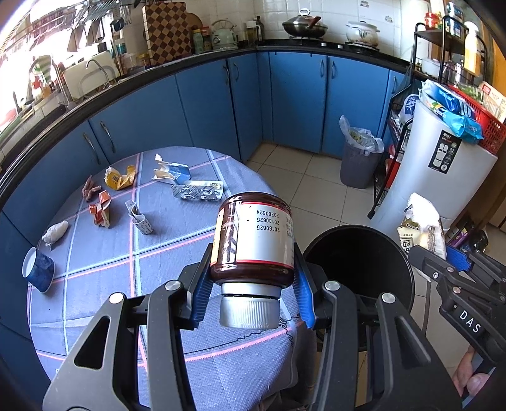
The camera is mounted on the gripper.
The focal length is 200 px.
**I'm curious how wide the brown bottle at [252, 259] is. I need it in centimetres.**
approx. 4 centimetres

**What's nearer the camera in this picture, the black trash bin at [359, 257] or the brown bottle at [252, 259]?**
the brown bottle

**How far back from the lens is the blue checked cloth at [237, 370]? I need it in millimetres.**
approx. 140 millimetres

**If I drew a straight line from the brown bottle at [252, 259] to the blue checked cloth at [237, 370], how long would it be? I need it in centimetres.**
approx. 15 centimetres

